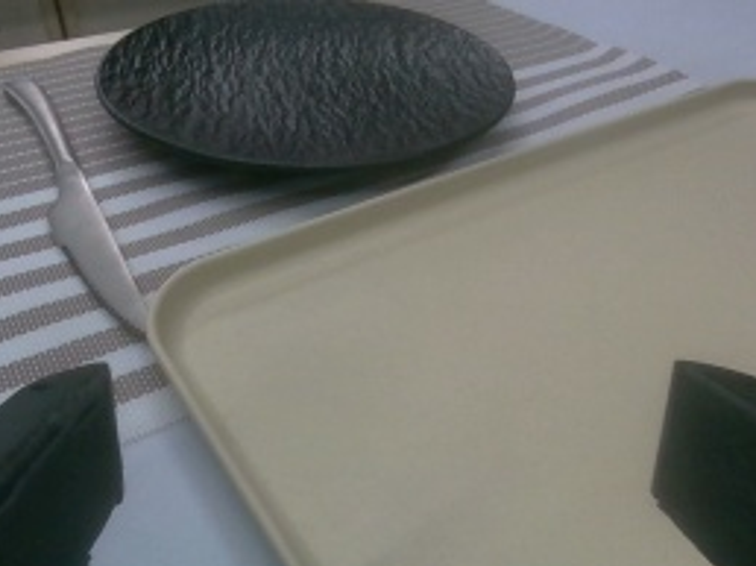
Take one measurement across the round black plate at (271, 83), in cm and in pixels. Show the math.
Real size ≈ 20.0 cm
Edges: (98, 85), (511, 85)
Size in pixels = 511 − 98 = 413 px
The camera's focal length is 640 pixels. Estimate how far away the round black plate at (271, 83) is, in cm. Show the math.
Distance = focal length × real size ÷ size in pixels = 640 × 20.0 ÷ 413 = 31.0 cm
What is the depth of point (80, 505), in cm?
8.0
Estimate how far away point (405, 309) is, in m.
0.225
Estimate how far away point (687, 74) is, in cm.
38.2
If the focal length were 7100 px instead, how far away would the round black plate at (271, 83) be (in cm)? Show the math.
Distance = focal length × real size ÷ size in pixels = 7100 × 20.0 ÷ 413 = 343.8 cm
